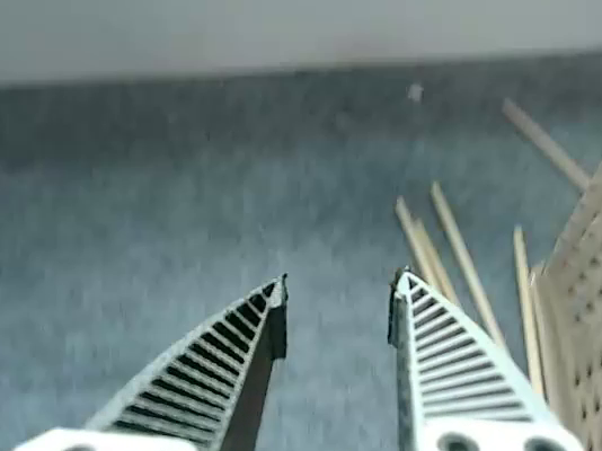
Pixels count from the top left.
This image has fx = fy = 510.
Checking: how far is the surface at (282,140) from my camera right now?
Around 39.2 cm.

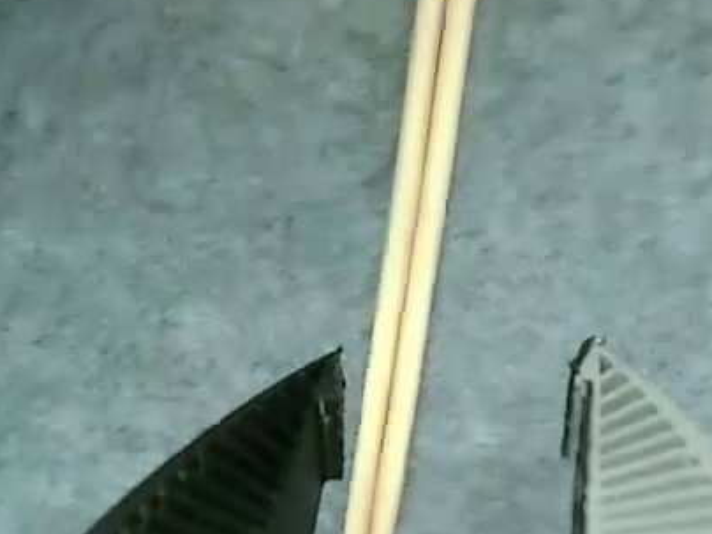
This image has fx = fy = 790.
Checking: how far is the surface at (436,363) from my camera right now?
Around 16.8 cm.

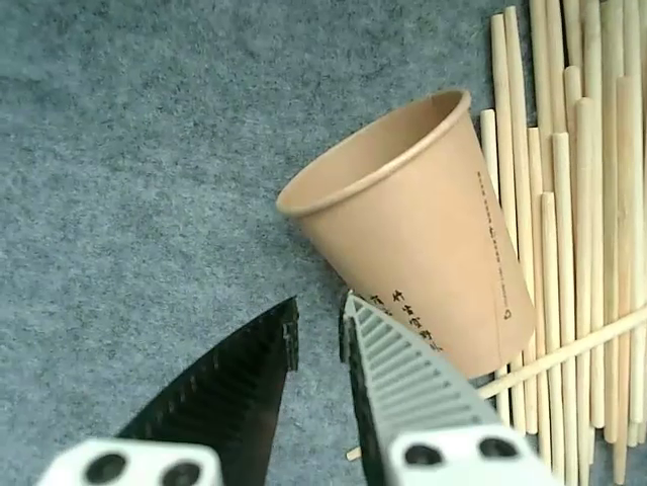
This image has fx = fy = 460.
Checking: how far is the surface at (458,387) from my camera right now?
Around 9.4 cm.

